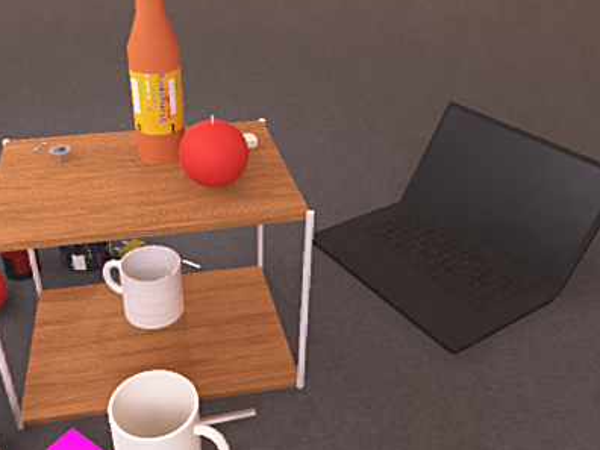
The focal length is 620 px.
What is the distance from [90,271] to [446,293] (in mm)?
562

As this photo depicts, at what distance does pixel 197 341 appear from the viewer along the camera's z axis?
0.849 metres

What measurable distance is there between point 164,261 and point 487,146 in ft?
1.895

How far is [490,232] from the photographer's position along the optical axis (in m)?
1.057

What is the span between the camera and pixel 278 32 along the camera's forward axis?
2.174 metres

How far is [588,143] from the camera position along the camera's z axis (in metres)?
1.464

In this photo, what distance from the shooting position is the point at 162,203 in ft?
2.180

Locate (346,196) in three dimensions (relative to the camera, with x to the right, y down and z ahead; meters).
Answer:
(0.089, -0.057, 1.220)

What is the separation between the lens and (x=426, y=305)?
3.072ft

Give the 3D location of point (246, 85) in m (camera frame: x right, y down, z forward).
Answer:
(-0.152, -0.393, 1.719)

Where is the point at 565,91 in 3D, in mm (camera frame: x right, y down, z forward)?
(717, -363, 1740)

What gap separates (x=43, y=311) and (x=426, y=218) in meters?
0.672

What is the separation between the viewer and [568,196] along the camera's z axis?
97.5 cm

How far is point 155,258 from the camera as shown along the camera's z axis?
900 mm

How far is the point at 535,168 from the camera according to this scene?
101.5cm
